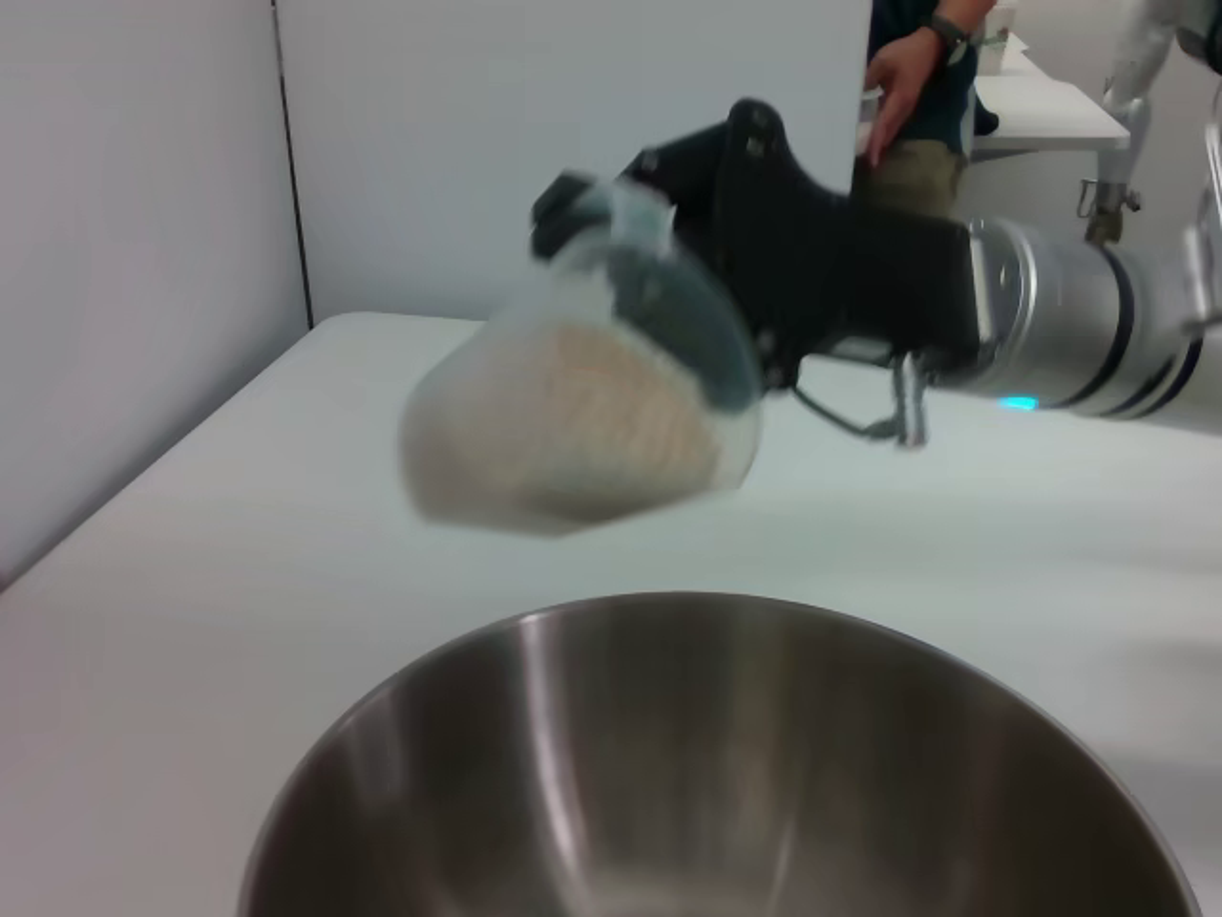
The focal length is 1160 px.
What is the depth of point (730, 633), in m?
0.363
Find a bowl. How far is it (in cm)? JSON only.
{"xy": [631, 755], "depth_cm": 36.7}
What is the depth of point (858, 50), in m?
0.716
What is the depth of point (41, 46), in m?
0.544
